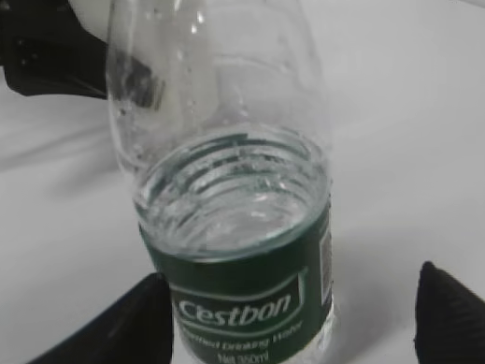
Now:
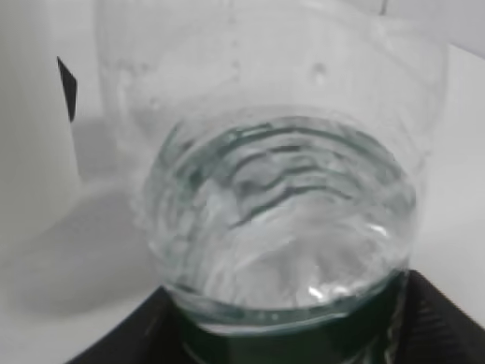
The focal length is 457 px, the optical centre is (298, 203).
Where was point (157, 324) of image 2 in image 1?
on the gripper
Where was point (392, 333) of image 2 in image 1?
on the gripper
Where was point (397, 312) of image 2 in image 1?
on the gripper
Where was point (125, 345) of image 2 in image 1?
on the gripper
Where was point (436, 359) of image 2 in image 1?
on the gripper
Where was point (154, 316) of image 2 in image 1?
on the gripper
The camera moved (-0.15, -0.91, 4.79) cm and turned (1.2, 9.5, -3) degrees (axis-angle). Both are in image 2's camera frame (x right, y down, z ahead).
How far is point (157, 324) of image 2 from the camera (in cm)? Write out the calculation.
Match in image 1: it moves with the camera, so can't triangulate
Depth ≈ 9.0 cm
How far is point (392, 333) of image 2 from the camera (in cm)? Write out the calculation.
Match in image 1: it moves with the camera, so can't triangulate
Depth ≈ 10.4 cm
